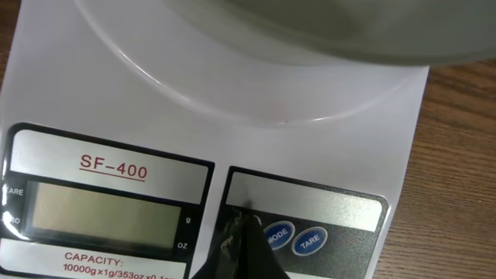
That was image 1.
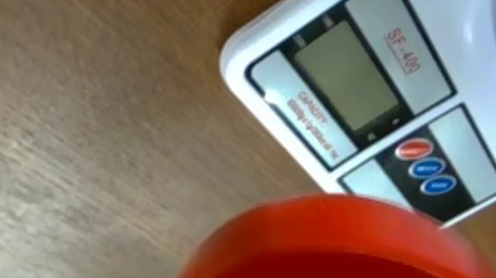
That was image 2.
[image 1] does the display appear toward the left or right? left
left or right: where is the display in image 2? right
